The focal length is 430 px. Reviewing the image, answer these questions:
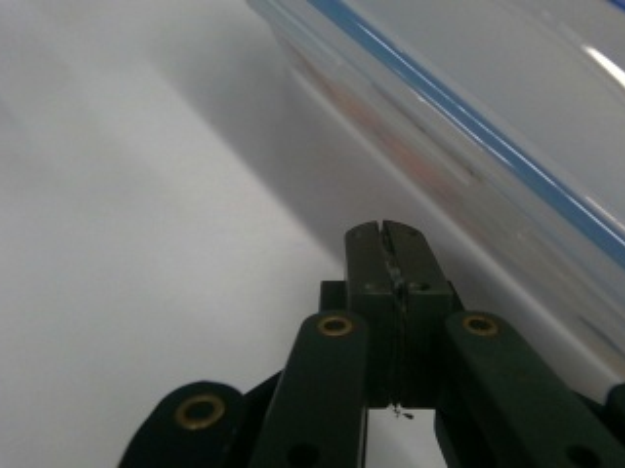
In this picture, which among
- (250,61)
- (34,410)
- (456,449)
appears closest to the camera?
(456,449)

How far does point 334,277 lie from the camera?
0.125 meters

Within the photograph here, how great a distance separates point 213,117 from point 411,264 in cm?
10.0

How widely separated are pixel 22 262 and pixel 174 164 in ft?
0.174

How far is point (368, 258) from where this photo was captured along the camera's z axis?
90mm

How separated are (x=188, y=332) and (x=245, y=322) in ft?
0.052

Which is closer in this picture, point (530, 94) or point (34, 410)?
point (34, 410)

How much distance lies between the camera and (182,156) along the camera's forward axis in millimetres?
147

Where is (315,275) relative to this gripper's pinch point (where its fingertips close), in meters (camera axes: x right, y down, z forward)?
(-0.016, 0.006, 0.017)

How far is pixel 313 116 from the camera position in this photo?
0.153m

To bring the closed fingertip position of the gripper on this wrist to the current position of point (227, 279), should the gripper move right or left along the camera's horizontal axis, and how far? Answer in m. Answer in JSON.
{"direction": "left", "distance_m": 0.042}

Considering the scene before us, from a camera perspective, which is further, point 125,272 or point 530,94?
point 530,94

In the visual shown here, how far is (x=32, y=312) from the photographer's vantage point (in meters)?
0.126

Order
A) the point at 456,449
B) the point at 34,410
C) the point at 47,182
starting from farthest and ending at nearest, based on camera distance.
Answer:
the point at 47,182
the point at 34,410
the point at 456,449

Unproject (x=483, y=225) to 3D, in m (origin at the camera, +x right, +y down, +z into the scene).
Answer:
(0.055, -0.003, 0.133)

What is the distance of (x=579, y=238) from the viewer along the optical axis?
0.127 metres

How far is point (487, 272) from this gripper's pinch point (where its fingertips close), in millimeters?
38

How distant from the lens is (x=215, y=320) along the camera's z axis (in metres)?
0.123

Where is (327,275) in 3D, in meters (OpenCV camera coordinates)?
(0.005, 0.013, 0.127)

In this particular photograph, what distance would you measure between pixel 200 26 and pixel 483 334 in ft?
0.536

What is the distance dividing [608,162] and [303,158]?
10.5 centimetres

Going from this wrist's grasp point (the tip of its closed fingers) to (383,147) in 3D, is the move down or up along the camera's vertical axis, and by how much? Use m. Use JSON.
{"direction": "up", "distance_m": 0.037}

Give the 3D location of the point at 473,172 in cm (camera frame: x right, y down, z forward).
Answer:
(5.6, -2.1, 14.4)

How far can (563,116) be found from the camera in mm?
150

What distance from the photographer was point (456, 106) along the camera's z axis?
0.153m

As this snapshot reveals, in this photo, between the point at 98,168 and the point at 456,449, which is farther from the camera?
the point at 98,168

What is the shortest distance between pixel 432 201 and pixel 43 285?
0.396 feet
